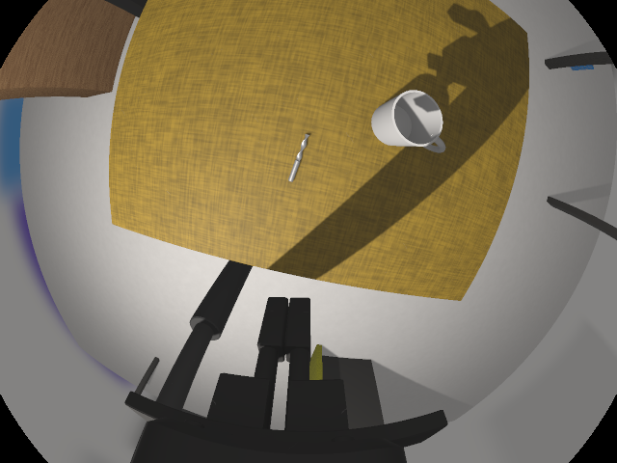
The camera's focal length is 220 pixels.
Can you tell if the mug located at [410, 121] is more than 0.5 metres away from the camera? no
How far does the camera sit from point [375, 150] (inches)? 13.0 inches
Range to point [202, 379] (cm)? 194.4 centimetres
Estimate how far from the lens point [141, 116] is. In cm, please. 30.2 centimetres
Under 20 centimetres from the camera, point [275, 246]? no
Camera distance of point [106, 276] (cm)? 143.6 centimetres
